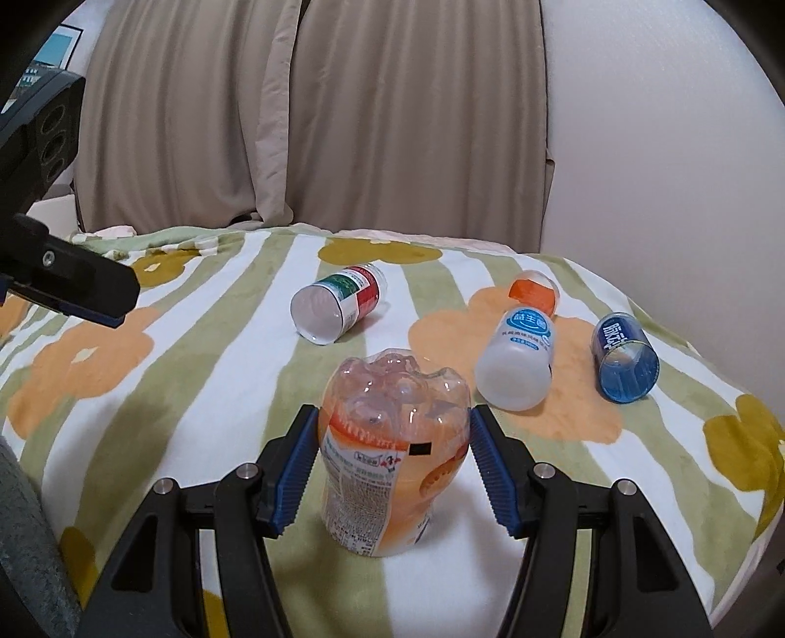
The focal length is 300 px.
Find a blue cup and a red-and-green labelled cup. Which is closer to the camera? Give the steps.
Blue cup: at (623, 358), depth ≈ 21.0 cm
Red-and-green labelled cup: at (339, 300), depth ≈ 27.5 cm
Comparison: 21.0 < 27.5
Closer: blue cup
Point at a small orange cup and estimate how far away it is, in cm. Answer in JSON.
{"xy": [532, 292], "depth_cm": 35.9}
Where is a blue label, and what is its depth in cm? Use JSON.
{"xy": [529, 321], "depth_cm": 22.0}
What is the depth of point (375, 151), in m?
0.87
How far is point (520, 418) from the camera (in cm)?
20.2
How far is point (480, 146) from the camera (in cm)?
90.0
